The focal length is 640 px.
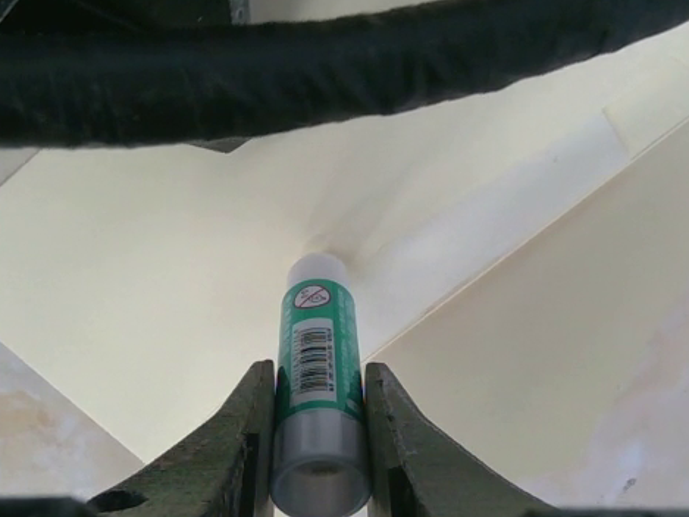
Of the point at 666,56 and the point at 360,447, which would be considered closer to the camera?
the point at 360,447

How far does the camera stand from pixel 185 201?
18.1 cm

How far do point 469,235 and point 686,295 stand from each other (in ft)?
0.260

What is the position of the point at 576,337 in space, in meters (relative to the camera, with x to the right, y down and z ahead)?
(0.077, 0.026, 0.210)

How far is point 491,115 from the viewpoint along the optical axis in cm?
18.2

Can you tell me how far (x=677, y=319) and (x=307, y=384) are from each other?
0.479 feet

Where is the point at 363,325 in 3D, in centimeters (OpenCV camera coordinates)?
(0.6, 2.1, 20.0)

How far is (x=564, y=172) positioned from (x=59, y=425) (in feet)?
0.579

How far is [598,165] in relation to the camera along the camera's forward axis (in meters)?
0.190

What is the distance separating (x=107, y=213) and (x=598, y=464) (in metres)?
0.189

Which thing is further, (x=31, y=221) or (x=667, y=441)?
(x=667, y=441)

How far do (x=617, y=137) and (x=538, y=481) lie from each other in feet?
0.408

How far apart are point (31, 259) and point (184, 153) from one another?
5.5cm

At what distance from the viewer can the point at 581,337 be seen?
0.689 feet

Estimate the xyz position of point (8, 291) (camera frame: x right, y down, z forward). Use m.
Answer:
(-0.099, 0.010, 0.185)

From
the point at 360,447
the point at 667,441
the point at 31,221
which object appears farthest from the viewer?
the point at 667,441

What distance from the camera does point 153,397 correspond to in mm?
201

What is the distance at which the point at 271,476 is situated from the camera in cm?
11.4

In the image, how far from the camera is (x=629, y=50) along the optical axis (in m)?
0.180

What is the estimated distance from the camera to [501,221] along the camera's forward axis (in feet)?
0.633

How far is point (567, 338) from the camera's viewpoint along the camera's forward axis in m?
0.209

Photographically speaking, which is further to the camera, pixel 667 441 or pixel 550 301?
pixel 667 441

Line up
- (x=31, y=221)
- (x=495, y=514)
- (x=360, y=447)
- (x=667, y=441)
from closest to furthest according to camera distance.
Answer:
(x=495, y=514) → (x=360, y=447) → (x=31, y=221) → (x=667, y=441)
